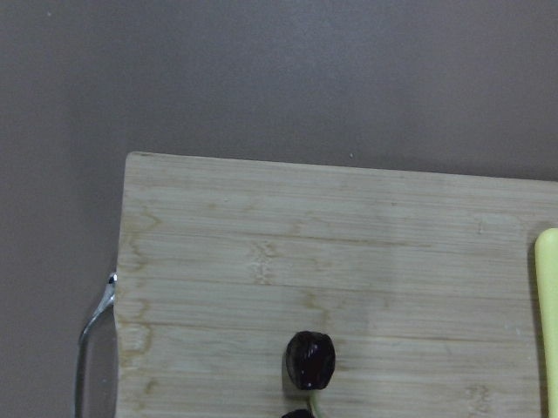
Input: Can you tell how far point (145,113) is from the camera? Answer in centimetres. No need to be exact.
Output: 22
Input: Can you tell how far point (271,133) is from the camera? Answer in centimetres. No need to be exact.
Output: 23
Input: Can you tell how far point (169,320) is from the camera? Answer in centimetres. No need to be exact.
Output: 20
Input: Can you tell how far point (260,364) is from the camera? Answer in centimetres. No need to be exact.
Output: 20
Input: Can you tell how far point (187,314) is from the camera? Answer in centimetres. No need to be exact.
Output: 20
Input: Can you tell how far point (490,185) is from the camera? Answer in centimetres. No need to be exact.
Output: 22
